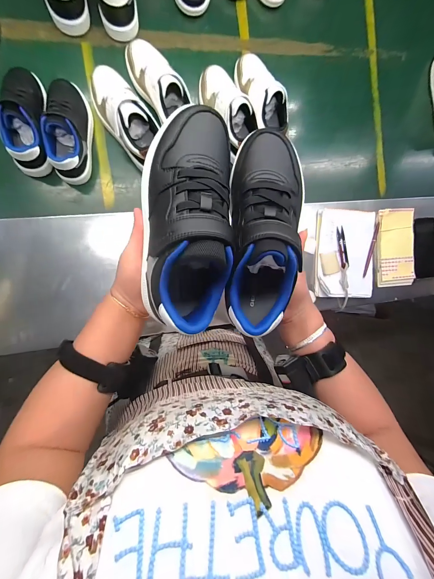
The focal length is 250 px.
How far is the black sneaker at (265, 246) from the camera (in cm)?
26.0
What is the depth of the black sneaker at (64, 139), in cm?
49.0
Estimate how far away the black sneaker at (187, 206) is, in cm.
24.3
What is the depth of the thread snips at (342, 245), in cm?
61.6
